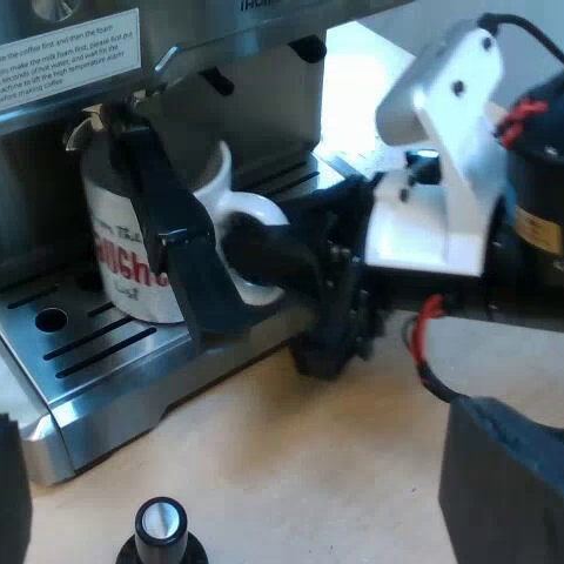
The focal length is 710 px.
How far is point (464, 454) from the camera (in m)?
0.110
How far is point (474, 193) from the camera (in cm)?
29.7
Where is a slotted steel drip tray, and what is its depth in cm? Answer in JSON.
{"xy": [82, 354], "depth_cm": 41.3}
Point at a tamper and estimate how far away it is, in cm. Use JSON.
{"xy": [162, 524], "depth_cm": 33.4}
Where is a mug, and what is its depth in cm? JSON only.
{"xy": [123, 235], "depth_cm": 37.7}
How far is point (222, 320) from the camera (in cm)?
25.8
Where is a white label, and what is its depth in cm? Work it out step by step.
Location: (53, 59)
Edges: (48, 32), (65, 92)
Span in pixels = √((65 - 48)² + (92 - 32)²) = 62 px
Real span ≈ 2.4 cm
Distance = focal length · real span / span in pixels = 710 · 2.4 / 62 = 27.5 cm
